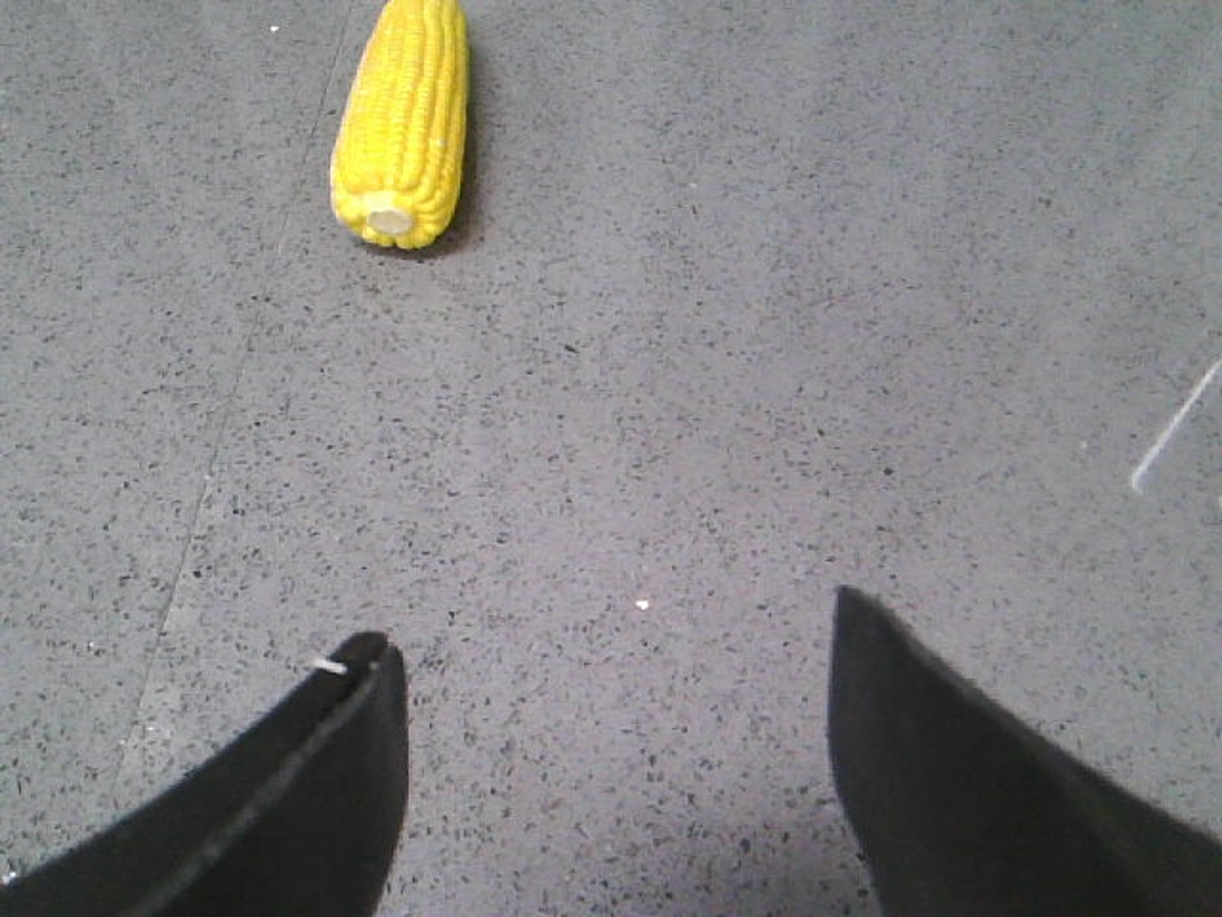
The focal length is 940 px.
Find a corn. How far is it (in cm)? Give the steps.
Position in the image: (396, 157)
Endpoints: (345, 115), (465, 127)
Size in the image = sqrt((465 - 345)^2 + (127 - 115)^2) = 121 px
Physical size ≈ 4.9 cm
Depth = focal length * physical size / size in the image = 940 * 4.9 / 121 = 38.1 cm
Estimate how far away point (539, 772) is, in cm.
26.9
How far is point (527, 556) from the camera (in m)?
0.310
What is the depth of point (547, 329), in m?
0.372
